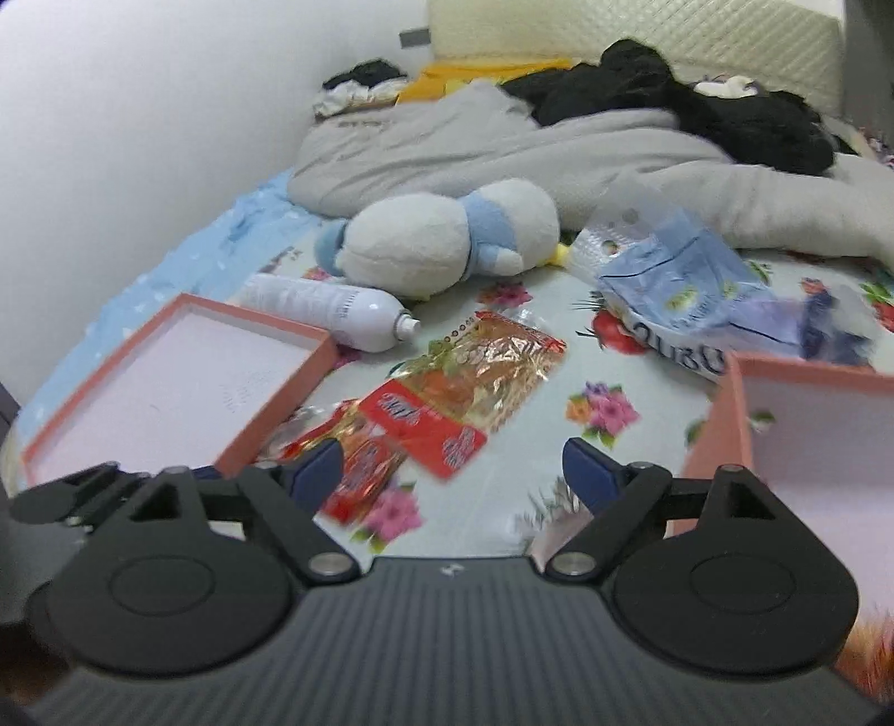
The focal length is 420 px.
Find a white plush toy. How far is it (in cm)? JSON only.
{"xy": [411, 246], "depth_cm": 36.6}
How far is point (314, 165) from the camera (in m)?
0.806
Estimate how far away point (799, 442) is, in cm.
19.3
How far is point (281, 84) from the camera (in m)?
1.379
